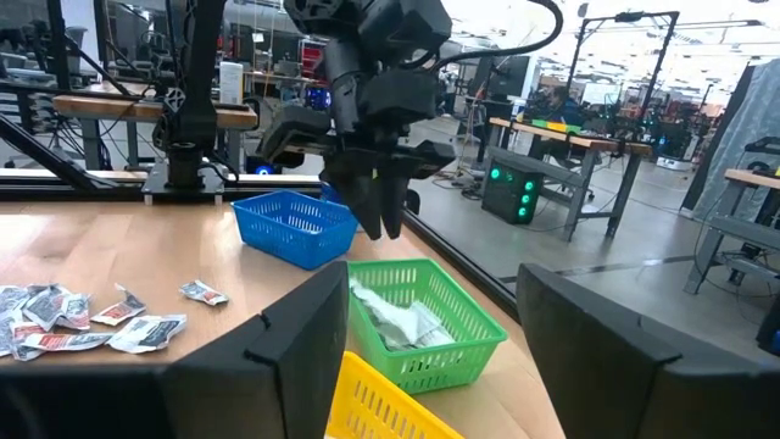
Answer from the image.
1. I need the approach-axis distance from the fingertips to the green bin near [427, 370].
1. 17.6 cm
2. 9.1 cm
1
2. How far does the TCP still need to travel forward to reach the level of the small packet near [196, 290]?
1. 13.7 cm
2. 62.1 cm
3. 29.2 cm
3
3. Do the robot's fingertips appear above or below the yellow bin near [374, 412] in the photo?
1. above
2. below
1
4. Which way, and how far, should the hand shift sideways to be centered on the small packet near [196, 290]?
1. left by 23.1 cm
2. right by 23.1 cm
1
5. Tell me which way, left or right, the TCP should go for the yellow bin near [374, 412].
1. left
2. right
1
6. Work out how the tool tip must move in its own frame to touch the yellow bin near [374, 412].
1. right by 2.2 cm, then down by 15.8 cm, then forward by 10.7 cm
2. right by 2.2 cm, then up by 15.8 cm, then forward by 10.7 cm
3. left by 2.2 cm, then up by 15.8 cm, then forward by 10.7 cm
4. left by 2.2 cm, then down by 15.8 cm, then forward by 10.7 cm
4
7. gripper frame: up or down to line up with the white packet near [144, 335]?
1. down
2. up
1
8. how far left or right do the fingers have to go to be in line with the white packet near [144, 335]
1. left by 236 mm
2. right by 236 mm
1
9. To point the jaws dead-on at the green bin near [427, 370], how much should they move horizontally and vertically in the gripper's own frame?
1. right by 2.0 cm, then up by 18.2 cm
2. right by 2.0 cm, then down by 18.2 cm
2
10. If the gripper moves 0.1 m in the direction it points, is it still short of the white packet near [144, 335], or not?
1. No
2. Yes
2
